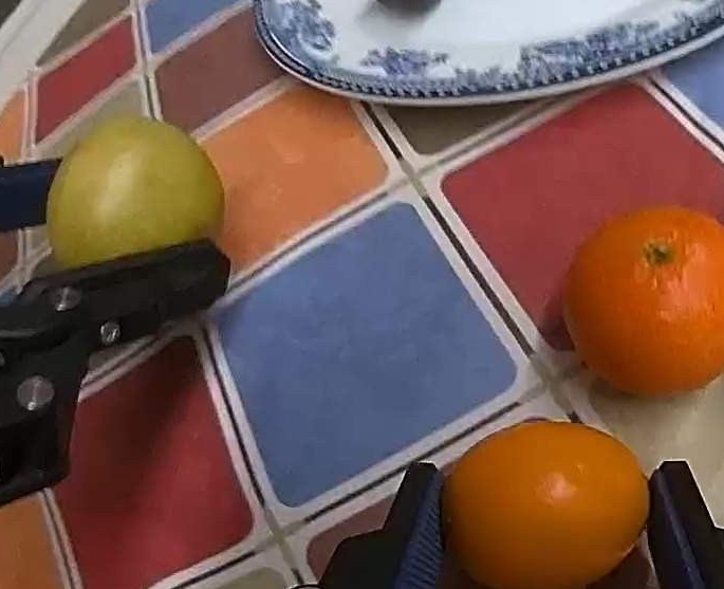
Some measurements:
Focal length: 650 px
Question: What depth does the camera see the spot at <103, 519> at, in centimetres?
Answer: 17.7 centimetres

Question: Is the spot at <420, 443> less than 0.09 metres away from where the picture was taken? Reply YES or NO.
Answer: NO

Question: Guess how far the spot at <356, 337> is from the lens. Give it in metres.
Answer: 0.171 metres

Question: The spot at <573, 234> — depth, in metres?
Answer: 0.161 metres

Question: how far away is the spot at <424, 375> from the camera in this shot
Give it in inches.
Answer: 6.2 inches

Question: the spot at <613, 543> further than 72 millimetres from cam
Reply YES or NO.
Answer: YES

